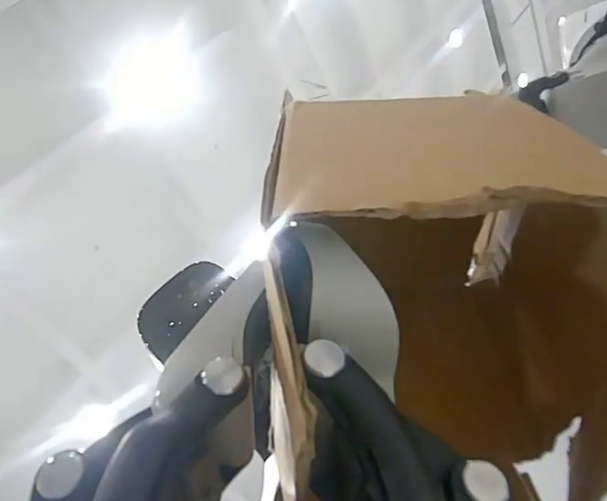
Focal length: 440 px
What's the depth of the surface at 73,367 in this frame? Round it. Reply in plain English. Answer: The distance from the camera to the surface at 73,367 comes out to 3.8m.
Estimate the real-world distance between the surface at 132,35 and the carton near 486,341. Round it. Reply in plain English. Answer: The segment joining the surface at 132,35 and the carton near 486,341 has a length of 4.3m.
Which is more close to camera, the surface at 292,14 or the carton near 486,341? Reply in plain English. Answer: When the surface at 292,14 and the carton near 486,341 are compared by distance to the camera, the closer is the carton near 486,341.
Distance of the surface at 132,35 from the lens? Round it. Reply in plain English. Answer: From the lens, the surface at 132,35 is about 3.7m away.
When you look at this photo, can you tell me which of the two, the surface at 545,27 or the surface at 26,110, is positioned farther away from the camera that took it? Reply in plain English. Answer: Of the surface at 545,27 and the surface at 26,110, the more distant from the viewpoint is the surface at 545,27.
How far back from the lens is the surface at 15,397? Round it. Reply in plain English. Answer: Seen from the camera, the surface at 15,397 lies at a depth of 3.6m.
